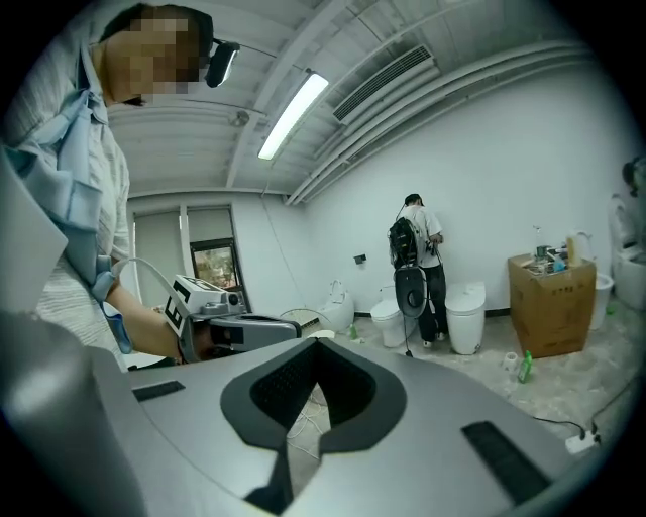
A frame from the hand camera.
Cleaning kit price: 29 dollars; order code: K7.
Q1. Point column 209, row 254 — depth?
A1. ~216 cm

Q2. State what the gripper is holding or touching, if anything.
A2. Nothing that can be seen

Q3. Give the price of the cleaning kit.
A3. 29 dollars

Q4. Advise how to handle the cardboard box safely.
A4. Clear the loose items off the top first, then lift the box with support from underneath.

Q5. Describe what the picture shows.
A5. A wide-angle view of a white-walled room with two people, several white toilets, and a cardboard box with assorted items on top.

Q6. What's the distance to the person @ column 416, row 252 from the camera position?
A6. ~116 cm

